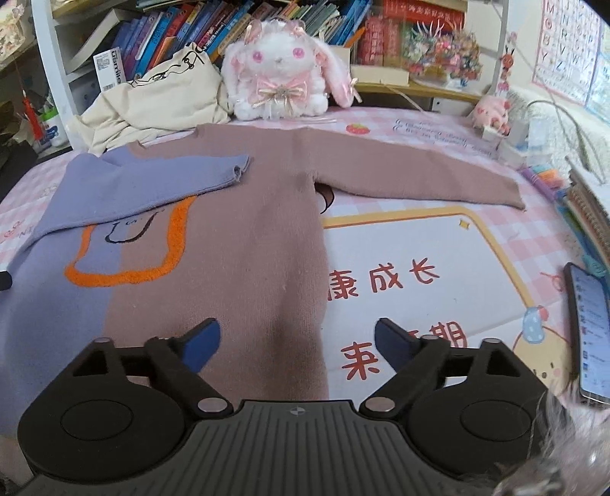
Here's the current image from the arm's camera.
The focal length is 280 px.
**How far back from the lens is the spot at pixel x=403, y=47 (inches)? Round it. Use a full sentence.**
From the lens, the spot at pixel x=403, y=47 is about 17 inches away.

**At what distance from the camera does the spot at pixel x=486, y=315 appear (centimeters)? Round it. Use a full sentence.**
The spot at pixel x=486, y=315 is at a depth of 19 centimeters.

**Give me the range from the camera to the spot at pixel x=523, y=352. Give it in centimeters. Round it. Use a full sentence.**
The spot at pixel x=523, y=352 lies at roughly 16 centimeters from the camera.

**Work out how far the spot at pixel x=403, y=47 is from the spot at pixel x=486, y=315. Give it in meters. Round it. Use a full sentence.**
The direct distance between the spot at pixel x=403, y=47 and the spot at pixel x=486, y=315 works out to 0.54 meters.

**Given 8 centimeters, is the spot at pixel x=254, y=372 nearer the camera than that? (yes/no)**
No

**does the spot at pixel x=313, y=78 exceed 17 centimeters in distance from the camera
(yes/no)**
Yes

